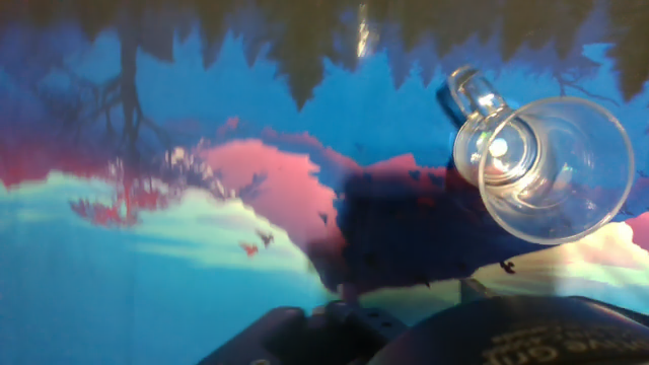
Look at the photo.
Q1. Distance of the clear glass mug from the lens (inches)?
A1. 15.1

